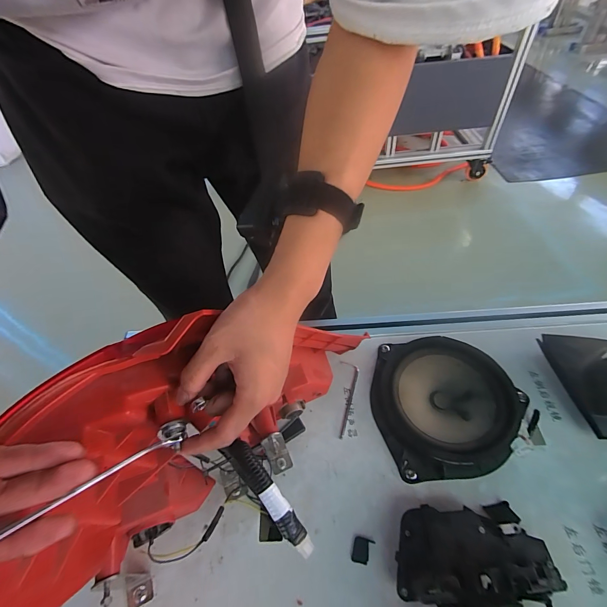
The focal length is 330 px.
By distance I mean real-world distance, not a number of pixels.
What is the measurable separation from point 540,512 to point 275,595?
30.2 centimetres

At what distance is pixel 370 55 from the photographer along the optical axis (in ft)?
0.801

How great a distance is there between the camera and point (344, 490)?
37.6cm

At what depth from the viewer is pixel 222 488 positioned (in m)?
0.387

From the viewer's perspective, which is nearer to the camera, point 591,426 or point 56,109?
point 56,109

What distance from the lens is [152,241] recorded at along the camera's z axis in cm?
41.7

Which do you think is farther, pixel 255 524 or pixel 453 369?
pixel 453 369

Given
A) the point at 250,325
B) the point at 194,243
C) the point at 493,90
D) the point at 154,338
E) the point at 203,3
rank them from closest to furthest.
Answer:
1. the point at 250,325
2. the point at 154,338
3. the point at 203,3
4. the point at 194,243
5. the point at 493,90

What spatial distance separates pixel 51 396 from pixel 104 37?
0.309m

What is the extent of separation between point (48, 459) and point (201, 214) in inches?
13.85

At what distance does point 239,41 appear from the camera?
339 millimetres

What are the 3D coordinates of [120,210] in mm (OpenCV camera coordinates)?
(-214, -109, 384)

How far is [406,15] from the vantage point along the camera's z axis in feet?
0.707

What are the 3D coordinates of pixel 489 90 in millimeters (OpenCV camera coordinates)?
(748, -856, 1314)

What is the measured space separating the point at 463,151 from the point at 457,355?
4.836 feet

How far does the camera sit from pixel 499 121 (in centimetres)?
142.4

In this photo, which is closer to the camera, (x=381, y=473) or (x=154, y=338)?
(x=154, y=338)

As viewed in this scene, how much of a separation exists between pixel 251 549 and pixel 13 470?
26.6 centimetres

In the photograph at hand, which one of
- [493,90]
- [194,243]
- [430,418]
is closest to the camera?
[430,418]

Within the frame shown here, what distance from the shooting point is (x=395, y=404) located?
1.338 ft

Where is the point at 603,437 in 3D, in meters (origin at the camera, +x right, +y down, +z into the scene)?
(0.342, 0.153, 0.374)

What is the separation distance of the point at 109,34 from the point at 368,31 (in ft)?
0.755

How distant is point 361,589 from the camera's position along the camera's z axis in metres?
0.322
